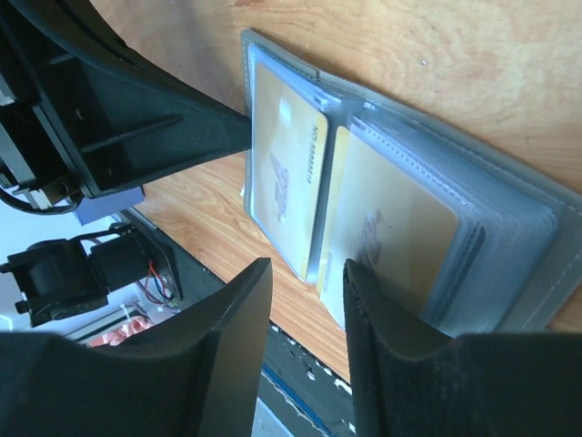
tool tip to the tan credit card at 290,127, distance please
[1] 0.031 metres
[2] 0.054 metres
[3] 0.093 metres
[2]
